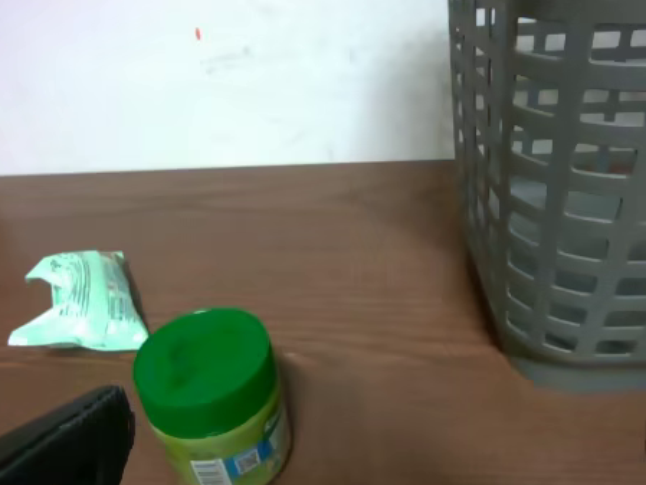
> Which is closer: the spot at (633, 327), the spot at (524, 408)?
[A] the spot at (633, 327) [B] the spot at (524, 408)
A
> Of the two, the spot at (233, 321) and the spot at (399, 87), which one is farther back?
[A] the spot at (233, 321) [B] the spot at (399, 87)
B
> How far away from the viewer does the spot at (584, 370) sit?
[A] 1.11 metres [B] 0.70 metres [C] 0.44 metres [D] 0.28 metres
D
> camera to the spot at (163, 408) distance pls
[A] 0.03 metres [B] 0.11 metres [C] 0.21 metres [D] 0.06 metres
C
> Depth to the spot at (276, 144), please.
[A] 2.00 metres [B] 0.63 metres [C] 1.13 metres [D] 0.35 metres
B
